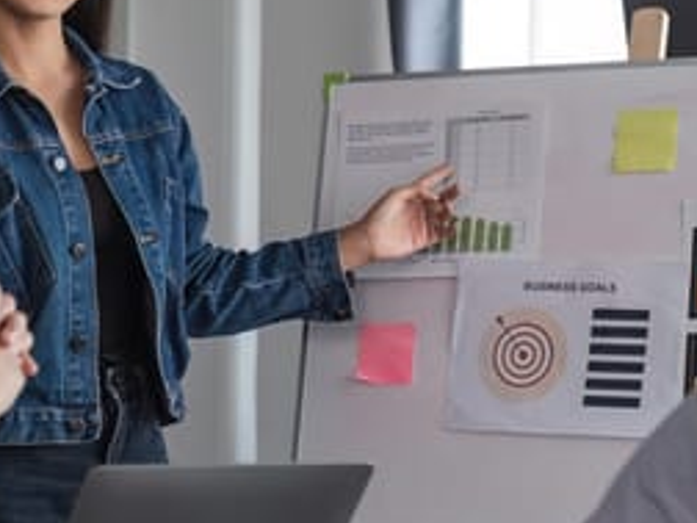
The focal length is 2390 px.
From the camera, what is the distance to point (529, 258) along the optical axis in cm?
304

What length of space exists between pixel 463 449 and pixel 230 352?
104 inches

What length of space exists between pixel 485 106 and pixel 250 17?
250 cm

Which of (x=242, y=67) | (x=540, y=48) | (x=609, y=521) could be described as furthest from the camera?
(x=242, y=67)

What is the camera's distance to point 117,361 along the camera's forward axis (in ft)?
9.50

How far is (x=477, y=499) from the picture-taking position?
3040 millimetres

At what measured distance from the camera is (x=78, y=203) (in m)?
2.88

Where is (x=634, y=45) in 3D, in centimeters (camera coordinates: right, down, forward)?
(37, -28, 313)

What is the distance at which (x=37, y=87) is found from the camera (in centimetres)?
295

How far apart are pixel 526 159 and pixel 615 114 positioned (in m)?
0.13

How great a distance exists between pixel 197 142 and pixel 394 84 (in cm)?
260

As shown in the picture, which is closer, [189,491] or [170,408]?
[189,491]

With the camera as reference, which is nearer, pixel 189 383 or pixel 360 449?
pixel 360 449

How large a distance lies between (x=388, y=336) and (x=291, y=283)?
0.49 feet

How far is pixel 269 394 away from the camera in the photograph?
5.56m

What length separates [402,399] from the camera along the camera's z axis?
123 inches

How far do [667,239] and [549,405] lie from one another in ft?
0.83

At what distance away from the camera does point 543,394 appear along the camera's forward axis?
2996mm

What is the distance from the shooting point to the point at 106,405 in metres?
2.87

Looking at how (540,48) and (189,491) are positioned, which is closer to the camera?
(189,491)

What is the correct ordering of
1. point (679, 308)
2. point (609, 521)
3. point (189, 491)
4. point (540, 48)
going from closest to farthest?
point (609, 521)
point (189, 491)
point (679, 308)
point (540, 48)

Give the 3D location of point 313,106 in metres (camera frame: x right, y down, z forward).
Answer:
(-0.08, -0.36, 5.49)

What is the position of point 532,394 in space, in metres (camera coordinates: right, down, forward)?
(0.23, 0.16, 3.00)
